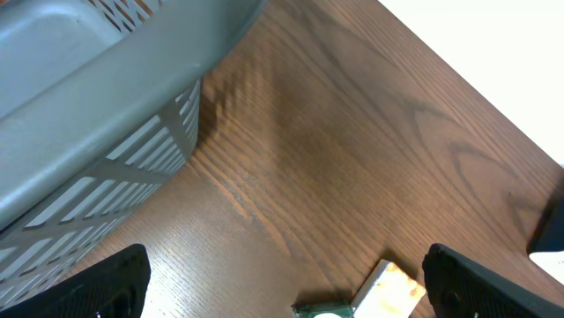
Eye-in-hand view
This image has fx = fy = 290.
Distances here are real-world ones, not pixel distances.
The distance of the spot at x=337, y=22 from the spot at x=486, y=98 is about 24.5 cm.
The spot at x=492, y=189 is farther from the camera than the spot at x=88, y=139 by 31.4 cm.
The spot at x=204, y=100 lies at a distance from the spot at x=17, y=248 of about 25.3 cm.
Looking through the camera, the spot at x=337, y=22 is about 39.7 cm away.
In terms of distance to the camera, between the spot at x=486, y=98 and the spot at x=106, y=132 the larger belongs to the spot at x=486, y=98.
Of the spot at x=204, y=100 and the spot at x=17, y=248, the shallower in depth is the spot at x=17, y=248.
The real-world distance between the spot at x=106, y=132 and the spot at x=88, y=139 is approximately 0.5 cm.
